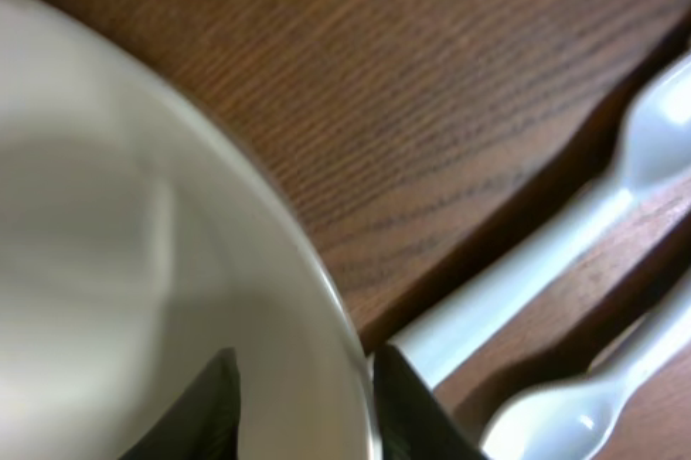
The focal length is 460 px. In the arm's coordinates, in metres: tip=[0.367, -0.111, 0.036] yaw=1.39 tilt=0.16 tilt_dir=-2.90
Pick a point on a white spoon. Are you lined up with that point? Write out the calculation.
White spoon: at (554, 423)
Going straight down, the gripper lands at: (303, 280)
Error right in the picture ≈ 0.077 m
Error up in the picture ≈ -0.042 m
Picture right, in the arm's axes = (cos(yaw), sin(yaw)) = (cos(1.39), sin(1.39)) = (0.180, 0.984)
Picture up, in the arm's axes = (-sin(yaw), cos(yaw)) = (-0.984, 0.180)
Move = error right × picture right + error up × picture up = 0.077 × (0.180, 0.984) + (-0.042) × (-0.984, 0.180) = (0.055, 0.068) m
Target = tip + move = (0.367, -0.111) + (0.055, 0.068) = (0.422, -0.043) m
Length of the move = √(0.055² + 0.068²) = 0.087 m
Lined up (within 0.02 m)? 0.087 ≥ 0.02, so no
